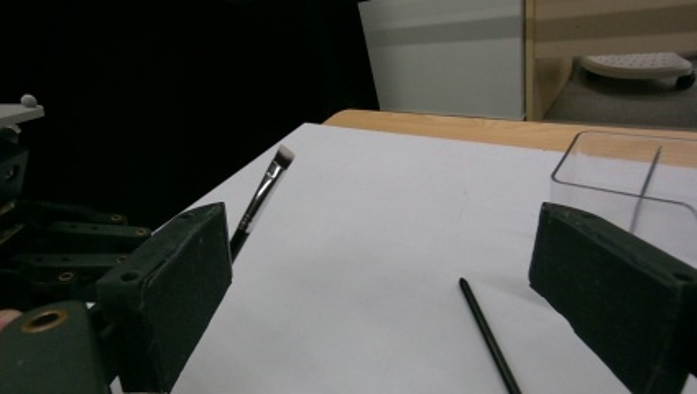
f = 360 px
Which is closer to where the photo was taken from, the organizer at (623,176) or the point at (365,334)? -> organizer at (623,176)
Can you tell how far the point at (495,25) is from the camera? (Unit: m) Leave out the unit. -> 1.320
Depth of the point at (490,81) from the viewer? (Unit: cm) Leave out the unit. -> 146.0
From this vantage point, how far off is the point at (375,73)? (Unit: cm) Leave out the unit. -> 177.4
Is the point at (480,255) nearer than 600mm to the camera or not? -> yes
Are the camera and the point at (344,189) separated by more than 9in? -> yes
